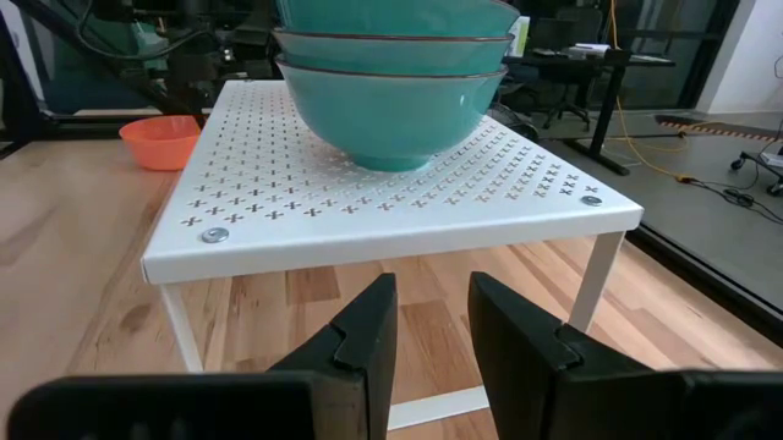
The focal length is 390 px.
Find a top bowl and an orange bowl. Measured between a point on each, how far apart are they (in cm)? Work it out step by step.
Top bowl: pixel (371, 17), depth ≈ 15.2 cm
Orange bowl: pixel (166, 152), depth ≈ 51.6 cm
Offset in the image plane ≈ 29.8 cm
Depth offset = 51.6 - 15.2 = 36.4 cm
Straight-line distance = √(offset in the image plane² + depth offset²) = √(29.8² + 36.4²) = 47.0 cm
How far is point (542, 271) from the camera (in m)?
0.372
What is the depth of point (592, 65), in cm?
261.2
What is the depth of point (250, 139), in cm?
25.3
